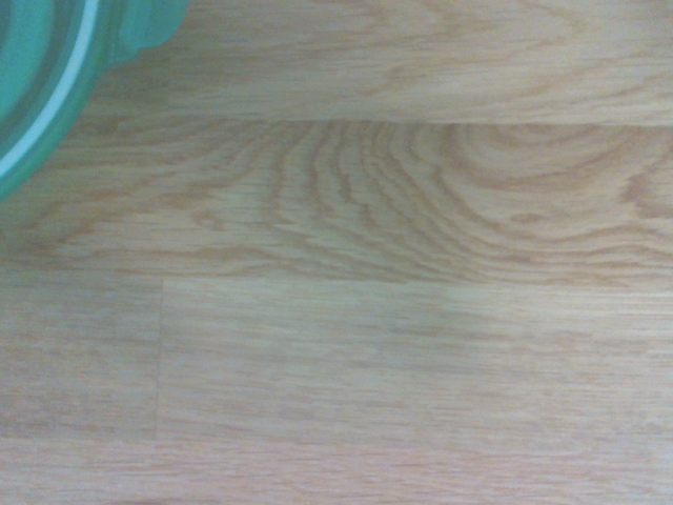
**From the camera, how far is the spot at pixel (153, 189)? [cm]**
20.1

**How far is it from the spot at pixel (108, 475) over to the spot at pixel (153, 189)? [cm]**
8.9

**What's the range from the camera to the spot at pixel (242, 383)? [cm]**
19.8

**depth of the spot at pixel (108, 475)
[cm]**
19.9

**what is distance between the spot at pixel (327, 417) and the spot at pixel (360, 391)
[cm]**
1.3

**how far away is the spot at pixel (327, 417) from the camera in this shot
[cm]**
19.8

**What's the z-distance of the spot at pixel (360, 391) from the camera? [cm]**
19.8

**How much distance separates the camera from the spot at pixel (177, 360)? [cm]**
19.8

